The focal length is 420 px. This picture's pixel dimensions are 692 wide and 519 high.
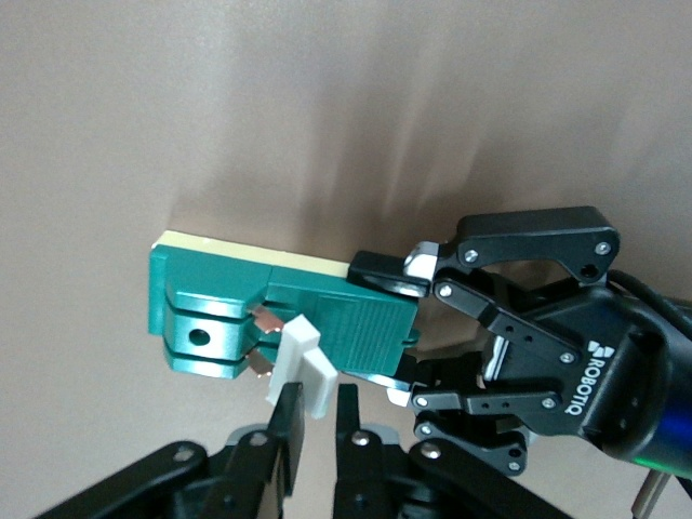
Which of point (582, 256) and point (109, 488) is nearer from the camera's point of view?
point (109, 488)

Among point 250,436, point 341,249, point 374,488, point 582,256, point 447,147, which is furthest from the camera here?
point 341,249

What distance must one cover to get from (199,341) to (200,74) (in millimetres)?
107

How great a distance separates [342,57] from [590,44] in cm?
10.0

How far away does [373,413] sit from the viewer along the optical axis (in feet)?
0.825

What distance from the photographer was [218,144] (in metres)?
0.179

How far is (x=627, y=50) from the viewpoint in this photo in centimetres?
16.7

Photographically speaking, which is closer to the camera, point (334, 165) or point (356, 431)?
point (356, 431)

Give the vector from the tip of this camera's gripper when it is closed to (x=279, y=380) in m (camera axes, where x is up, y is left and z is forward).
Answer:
(0.012, 0.017, 0.006)

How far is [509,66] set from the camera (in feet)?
0.553

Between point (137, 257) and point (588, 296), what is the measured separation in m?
0.201

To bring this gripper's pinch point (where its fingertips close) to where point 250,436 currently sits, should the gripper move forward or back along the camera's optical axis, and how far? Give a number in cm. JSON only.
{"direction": "back", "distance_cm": 4.5}

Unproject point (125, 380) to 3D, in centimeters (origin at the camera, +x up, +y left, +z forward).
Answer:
(-6.7, 12.5, 23.4)

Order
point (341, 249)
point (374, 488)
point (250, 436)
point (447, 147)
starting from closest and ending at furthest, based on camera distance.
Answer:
1. point (374, 488)
2. point (250, 436)
3. point (447, 147)
4. point (341, 249)

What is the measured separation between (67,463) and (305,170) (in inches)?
9.59

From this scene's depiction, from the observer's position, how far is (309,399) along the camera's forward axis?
15.7 cm

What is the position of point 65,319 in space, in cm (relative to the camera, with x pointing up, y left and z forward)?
(-3.0, 14.7, 21.5)

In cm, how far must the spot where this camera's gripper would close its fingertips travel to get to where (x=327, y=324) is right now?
3.8

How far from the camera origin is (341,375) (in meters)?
0.238

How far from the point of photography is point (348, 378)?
23.9 centimetres

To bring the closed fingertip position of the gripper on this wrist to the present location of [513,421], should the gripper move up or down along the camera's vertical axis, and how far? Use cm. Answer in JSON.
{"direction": "down", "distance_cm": 2.0}

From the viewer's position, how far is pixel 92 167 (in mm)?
181

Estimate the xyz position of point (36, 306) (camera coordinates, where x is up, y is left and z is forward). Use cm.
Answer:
(-2.3, 15.9, 21.1)

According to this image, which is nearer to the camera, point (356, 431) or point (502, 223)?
point (356, 431)

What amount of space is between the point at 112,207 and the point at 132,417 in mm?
133

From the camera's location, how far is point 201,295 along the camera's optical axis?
0.160m

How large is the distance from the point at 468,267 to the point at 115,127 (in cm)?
15.9
